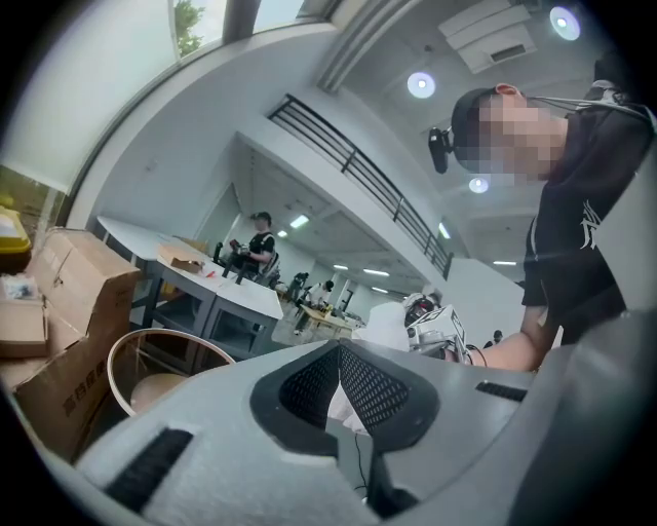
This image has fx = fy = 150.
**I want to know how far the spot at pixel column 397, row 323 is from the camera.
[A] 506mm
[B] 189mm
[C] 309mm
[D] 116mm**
B

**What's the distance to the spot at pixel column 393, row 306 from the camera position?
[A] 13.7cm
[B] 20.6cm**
B

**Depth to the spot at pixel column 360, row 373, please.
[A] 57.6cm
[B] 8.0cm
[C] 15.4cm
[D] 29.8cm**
B

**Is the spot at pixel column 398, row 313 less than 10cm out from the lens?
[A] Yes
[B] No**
B

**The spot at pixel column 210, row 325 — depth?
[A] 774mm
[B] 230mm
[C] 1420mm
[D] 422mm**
A

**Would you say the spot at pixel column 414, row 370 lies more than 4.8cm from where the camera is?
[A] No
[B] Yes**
B

